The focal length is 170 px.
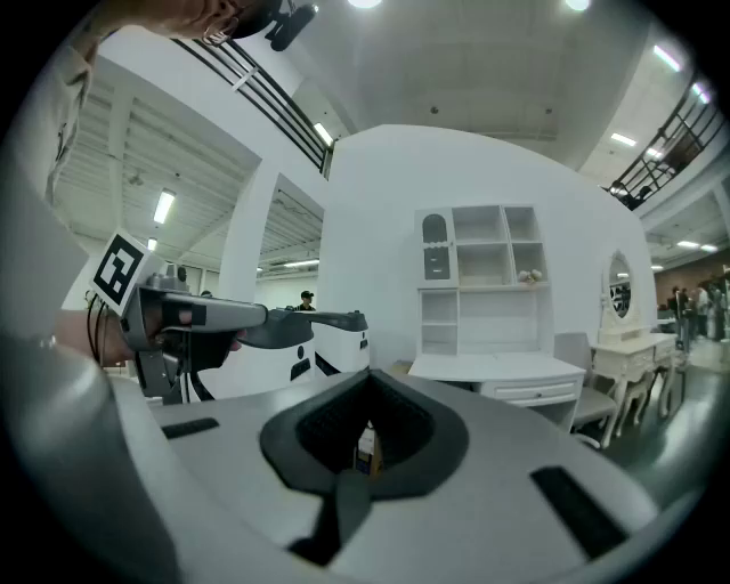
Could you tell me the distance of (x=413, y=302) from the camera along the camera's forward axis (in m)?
1.445

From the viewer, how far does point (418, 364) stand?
1.002 metres

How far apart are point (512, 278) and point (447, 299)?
0.513 m

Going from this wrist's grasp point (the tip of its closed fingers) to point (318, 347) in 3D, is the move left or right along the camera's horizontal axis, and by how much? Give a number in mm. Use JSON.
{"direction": "left", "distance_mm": 303}

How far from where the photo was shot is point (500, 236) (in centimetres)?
109.8

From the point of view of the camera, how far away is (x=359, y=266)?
1.700 metres

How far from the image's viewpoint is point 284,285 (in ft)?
16.736

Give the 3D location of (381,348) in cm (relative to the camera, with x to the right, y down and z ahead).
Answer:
(11.7, 53.3, 150.7)

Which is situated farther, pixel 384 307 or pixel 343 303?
pixel 343 303

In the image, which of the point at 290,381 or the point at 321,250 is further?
the point at 321,250

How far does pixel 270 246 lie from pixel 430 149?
389.4 centimetres

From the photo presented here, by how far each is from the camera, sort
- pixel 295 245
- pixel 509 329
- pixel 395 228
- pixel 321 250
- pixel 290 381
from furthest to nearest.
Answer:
pixel 295 245 > pixel 321 250 > pixel 395 228 > pixel 509 329 > pixel 290 381

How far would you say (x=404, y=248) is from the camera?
1.528m

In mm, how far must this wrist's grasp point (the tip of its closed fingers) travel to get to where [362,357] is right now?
1143

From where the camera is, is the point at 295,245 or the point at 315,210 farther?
the point at 295,245

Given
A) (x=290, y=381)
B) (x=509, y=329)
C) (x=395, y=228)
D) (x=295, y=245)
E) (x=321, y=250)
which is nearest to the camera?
(x=290, y=381)

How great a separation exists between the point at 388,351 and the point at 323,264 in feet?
3.840

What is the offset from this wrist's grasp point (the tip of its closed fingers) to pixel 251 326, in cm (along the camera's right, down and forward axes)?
(-11.1, -1.5, 4.6)

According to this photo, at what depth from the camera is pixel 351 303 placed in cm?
168.7

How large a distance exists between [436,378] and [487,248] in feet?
3.225

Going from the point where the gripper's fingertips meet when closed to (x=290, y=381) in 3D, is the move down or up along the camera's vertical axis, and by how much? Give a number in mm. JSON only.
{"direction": "down", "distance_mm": 272}

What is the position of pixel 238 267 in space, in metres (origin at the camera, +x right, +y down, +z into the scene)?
(-0.944, -0.162, 1.075)

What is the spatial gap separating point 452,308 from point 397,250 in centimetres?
70.3

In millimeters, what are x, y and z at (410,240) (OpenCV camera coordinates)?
(378, -454, 1515)

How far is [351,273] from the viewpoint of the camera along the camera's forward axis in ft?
5.671

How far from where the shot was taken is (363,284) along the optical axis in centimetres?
166.0

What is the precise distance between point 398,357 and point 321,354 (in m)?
0.730
